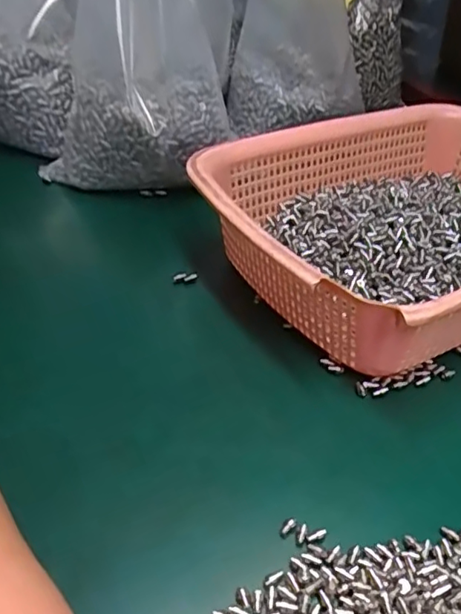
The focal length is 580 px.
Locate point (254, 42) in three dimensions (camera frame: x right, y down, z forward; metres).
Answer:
(0.026, -0.231, 0.558)

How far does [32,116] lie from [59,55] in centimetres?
5.4

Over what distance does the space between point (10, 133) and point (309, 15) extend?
0.280 m

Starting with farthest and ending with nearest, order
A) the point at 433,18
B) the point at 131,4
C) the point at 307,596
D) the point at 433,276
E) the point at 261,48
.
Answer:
the point at 433,18, the point at 261,48, the point at 131,4, the point at 433,276, the point at 307,596

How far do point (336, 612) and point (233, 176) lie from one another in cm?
30.0

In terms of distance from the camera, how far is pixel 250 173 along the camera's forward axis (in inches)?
17.24

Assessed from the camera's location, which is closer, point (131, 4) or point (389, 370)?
point (389, 370)

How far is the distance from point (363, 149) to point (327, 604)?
1.212ft

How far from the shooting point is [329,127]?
0.466 meters

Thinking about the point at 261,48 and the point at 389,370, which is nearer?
the point at 389,370

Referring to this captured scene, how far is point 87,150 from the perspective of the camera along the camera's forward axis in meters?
0.501

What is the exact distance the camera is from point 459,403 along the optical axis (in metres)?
0.346

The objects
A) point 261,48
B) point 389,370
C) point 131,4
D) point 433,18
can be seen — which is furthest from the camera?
point 433,18

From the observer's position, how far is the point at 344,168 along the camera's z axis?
0.490 meters

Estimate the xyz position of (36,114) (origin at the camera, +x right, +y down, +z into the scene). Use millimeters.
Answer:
(-157, -157, 549)

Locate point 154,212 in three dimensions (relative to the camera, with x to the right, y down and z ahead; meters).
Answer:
(-0.062, -0.079, 0.541)

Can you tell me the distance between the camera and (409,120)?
0.500 metres

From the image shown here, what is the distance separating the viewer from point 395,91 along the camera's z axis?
2.111 feet

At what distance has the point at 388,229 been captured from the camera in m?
0.411

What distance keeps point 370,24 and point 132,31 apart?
0.860 ft

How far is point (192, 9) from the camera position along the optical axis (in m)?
0.469

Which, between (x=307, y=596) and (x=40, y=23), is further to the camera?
(x=40, y=23)

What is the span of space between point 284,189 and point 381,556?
298 mm
